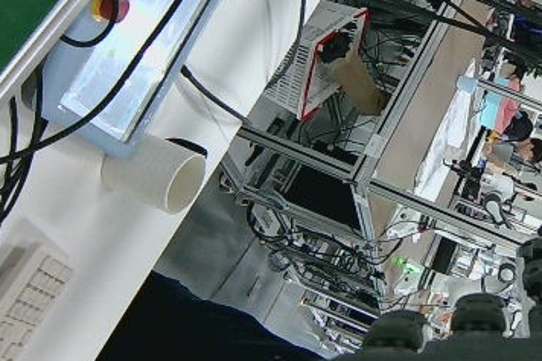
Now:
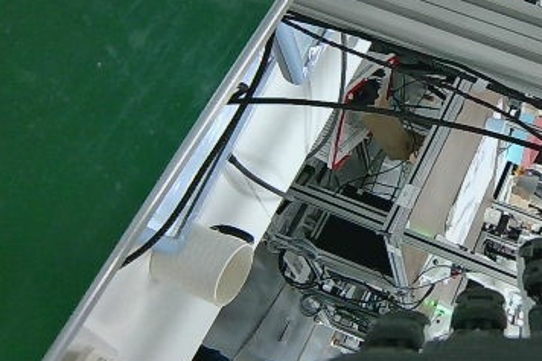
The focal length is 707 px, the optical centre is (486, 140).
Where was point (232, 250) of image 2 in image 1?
[183, 158]
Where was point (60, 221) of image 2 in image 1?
out of view
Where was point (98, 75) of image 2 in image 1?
out of view
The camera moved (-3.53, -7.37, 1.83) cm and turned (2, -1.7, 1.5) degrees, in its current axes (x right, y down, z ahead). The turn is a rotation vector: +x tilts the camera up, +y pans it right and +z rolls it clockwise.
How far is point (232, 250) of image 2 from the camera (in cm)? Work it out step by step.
In image 1: (183, 158)
Lens distortion: small
Without the rotation = (183, 158) rotated by (-2, 1.7, -1.5) degrees = (208, 190)
Parallax in y = 190 - 250 = -60 px
Pixels from centre = 190 - 140 = 50 px
Depth = (focal length * move down - pixels from centre * move ahead) / parallax = (707 * (-7.37) - 50 * 1.83) / (-60) = (-5210.59 - 91.5) / (-60) = -5302.09 / (-60) = 88.4 cm
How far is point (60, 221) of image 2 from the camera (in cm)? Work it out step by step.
In image 1: out of view, so can't triangulate
Depth by eye: about 25.7 cm
